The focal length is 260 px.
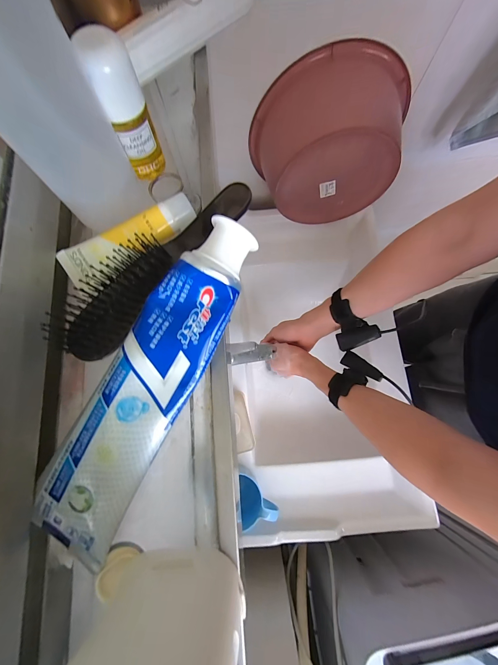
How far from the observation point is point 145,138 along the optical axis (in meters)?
0.170

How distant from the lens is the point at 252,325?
717 mm

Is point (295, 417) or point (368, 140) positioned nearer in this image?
point (368, 140)

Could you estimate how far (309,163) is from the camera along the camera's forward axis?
0.473 metres

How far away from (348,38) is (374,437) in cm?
59.2

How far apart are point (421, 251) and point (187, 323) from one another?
13.37 inches

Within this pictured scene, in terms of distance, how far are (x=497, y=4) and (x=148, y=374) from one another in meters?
0.685

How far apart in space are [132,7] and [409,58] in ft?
1.535

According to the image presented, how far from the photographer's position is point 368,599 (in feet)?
1.417

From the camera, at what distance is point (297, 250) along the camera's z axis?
66.9 cm

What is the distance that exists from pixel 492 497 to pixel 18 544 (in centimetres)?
36.8

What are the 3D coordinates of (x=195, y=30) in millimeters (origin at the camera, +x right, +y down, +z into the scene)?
(-40, -228, 199)

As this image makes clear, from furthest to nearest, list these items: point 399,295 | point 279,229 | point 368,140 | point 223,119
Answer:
point 279,229, point 223,119, point 368,140, point 399,295

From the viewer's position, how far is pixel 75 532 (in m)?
0.136

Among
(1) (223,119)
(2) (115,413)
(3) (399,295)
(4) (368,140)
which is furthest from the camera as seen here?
(1) (223,119)

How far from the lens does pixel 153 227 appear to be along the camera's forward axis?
16.8 cm

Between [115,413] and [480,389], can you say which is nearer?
[115,413]

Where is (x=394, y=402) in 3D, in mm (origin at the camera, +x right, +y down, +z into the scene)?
(216, 104, 392)

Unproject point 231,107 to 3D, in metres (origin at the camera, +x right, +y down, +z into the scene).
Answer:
(-0.033, -0.429, 0.502)

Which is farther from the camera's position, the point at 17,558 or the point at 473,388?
the point at 473,388

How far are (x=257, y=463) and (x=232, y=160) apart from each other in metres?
0.678

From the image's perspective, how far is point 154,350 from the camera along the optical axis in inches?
5.46

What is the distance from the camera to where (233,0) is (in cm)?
19.7
